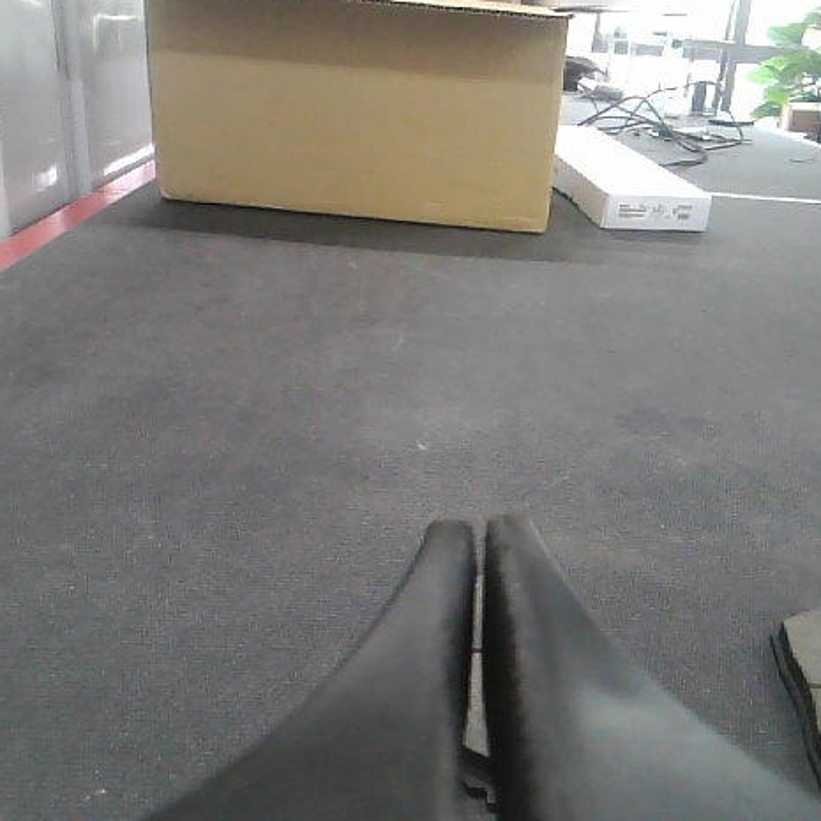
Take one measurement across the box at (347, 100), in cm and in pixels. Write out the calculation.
True size ≈ 45.0 cm
Edge pixels: (150, 82), (556, 120)
Apparent size = sqrt((556 - 150)^2 + (120 - 82)^2) = 408 px
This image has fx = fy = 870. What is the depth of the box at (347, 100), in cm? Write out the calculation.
Depth = focal length * true size / apparent size = 870 * 45.0 / 408 = 96.0 cm
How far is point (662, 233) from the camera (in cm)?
108.2
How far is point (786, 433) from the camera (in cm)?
58.1
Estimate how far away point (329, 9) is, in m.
0.932
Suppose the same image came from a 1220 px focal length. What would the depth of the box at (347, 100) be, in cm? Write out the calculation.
Depth = focal length * true size / apparent size = 1220 * 45.0 / 408 = 134.6 cm
